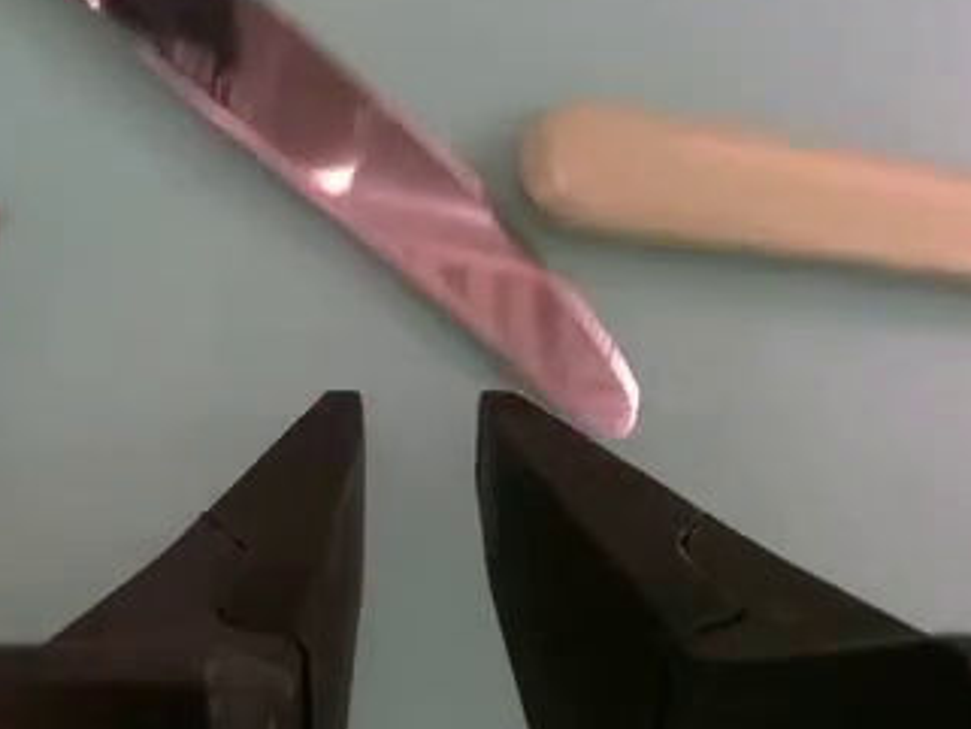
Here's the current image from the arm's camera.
What is the fingertip distance to the knife blade @ (307, 119) in m?
Answer: 0.05 m
